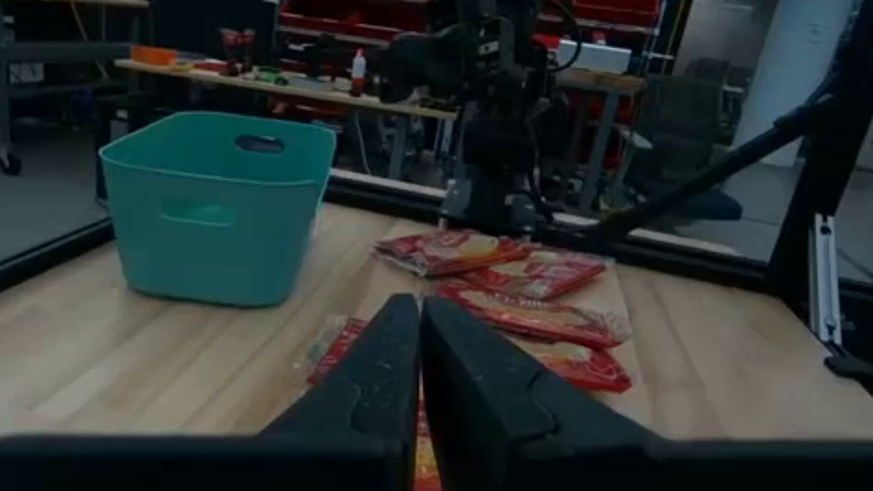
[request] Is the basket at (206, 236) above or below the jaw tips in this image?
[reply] In the image, the basket at (206, 236) is above the jaw tips.
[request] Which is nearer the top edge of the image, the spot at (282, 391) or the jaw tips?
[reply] The jaw tips are closer to the top edge than the spot at (282, 391).
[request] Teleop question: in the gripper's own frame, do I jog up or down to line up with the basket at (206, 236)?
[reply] The gripper should go down.
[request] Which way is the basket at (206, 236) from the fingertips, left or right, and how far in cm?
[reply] Close to 15 cm left.
